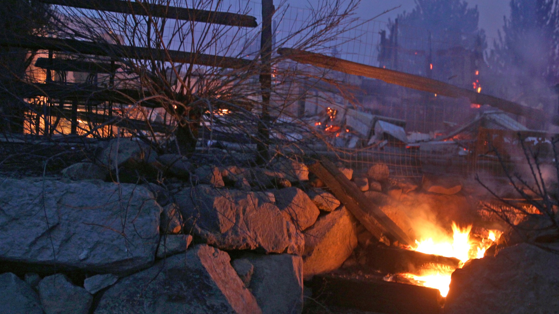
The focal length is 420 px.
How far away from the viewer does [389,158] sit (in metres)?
5.35

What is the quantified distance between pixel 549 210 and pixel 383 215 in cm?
257

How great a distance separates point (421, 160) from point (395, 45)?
1.92m

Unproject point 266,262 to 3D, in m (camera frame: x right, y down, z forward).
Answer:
(-0.10, 0.81, 3.27)

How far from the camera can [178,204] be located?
2.99 metres

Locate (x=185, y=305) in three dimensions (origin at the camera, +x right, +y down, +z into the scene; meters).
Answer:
(-0.57, 0.90, 2.59)

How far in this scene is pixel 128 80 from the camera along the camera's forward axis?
367 centimetres

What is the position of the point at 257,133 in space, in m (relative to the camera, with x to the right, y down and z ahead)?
(-0.18, -0.20, 3.47)

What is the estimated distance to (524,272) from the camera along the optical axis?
3.11 meters

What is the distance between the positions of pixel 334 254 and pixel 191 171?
1.69 metres

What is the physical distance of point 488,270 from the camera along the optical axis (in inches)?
130

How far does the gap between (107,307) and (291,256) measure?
142cm

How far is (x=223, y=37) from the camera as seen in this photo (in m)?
3.76

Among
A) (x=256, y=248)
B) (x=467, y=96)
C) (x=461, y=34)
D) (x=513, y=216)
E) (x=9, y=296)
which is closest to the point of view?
(x=9, y=296)

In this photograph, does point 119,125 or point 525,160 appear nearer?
point 119,125

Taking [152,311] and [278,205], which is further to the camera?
[278,205]

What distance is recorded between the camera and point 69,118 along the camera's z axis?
3664 mm

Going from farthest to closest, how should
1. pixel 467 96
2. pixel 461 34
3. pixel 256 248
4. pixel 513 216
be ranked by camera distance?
pixel 461 34 > pixel 467 96 > pixel 513 216 > pixel 256 248

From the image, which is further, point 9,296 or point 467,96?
point 467,96

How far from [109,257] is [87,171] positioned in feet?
2.55

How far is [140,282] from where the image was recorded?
8.55ft

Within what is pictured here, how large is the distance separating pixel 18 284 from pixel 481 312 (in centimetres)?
315

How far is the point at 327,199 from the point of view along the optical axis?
13.5ft
